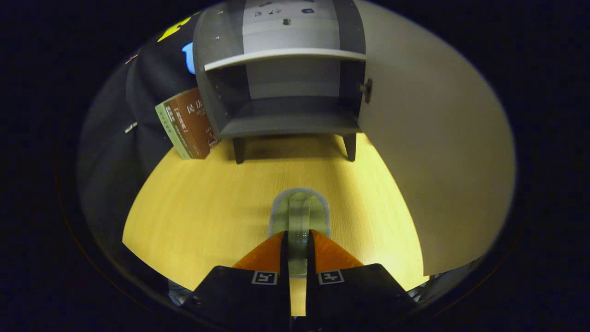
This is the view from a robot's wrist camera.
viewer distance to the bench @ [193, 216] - 0.29 m
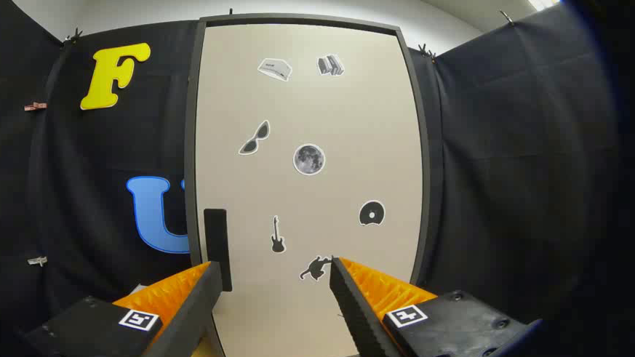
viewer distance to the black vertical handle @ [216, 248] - 0.29 m
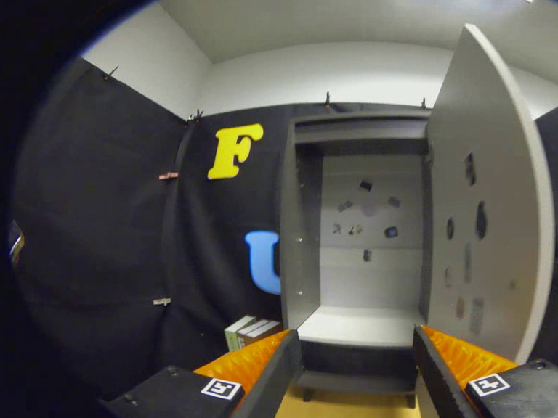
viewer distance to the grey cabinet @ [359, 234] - 0.77 m
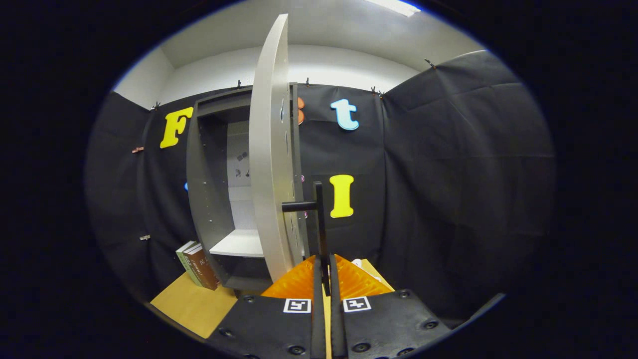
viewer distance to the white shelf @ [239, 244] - 0.53 m
